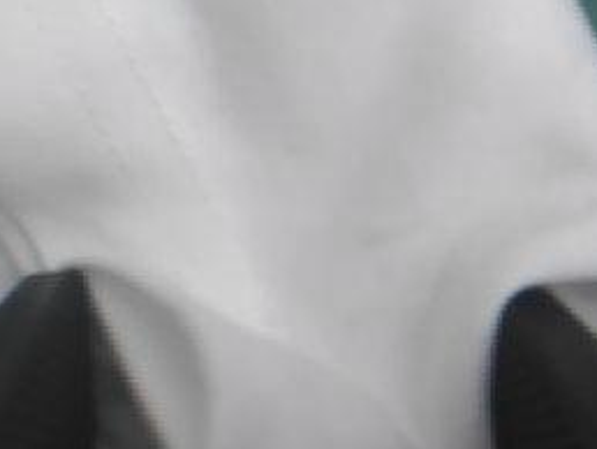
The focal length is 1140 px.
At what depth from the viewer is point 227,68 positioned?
114 mm

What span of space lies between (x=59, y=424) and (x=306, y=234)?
0.030 meters

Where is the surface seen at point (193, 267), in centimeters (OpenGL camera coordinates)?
(-1.0, -0.4, -11.5)

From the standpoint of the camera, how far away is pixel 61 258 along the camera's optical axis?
11.5 cm

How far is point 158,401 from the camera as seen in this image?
4.53 inches

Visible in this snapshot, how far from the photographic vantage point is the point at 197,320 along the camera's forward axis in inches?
4.50

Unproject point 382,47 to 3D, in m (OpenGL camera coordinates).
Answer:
(0.008, 0.018, -0.113)

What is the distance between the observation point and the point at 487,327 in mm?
113

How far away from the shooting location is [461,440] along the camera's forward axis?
0.374 ft

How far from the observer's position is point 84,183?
0.113 m

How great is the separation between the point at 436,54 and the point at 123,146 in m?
0.032

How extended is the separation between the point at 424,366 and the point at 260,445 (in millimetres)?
17

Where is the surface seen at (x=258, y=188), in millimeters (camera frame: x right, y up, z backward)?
(-4, 4, -116)

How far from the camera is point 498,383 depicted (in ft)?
0.360

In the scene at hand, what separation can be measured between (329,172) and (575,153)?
0.024m

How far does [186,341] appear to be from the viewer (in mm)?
114

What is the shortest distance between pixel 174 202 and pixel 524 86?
37 mm

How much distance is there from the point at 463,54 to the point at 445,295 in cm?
2.4
